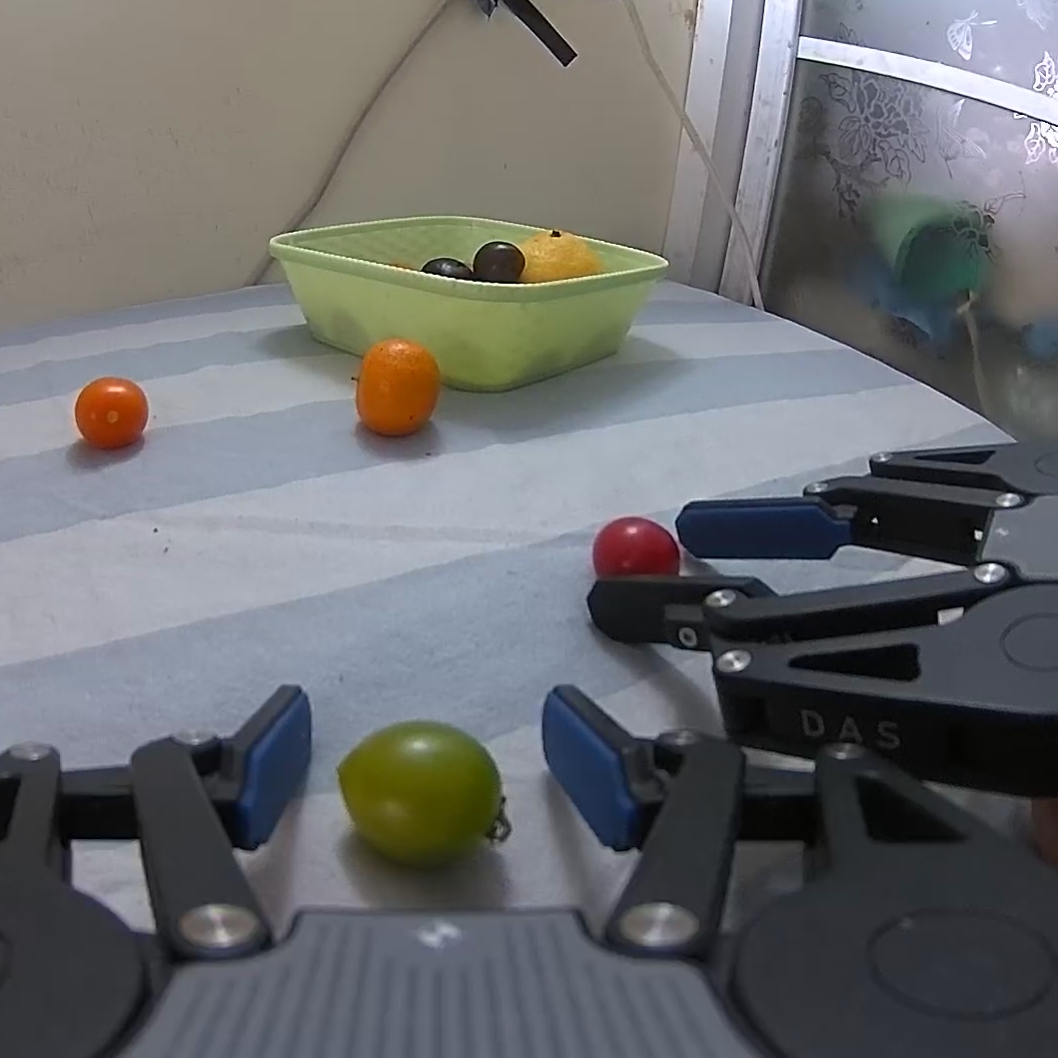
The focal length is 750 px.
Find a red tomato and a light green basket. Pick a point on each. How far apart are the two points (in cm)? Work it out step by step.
Red tomato: pixel (632, 543), depth ≈ 20.3 cm
Light green basket: pixel (489, 337), depth ≈ 30.6 cm
Difference across the image ≈ 9.1 cm
Depth difference = 30.6 - 20.3 = 10.3 cm
Total distance = √(difference across the image² + depth difference²) = √(9.1² + 10.3²) = 13.7 cm
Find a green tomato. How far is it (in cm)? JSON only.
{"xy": [422, 787], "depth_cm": 12.7}
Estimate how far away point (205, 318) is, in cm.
43.0
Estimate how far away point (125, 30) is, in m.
0.375
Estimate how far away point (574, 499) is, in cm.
25.8
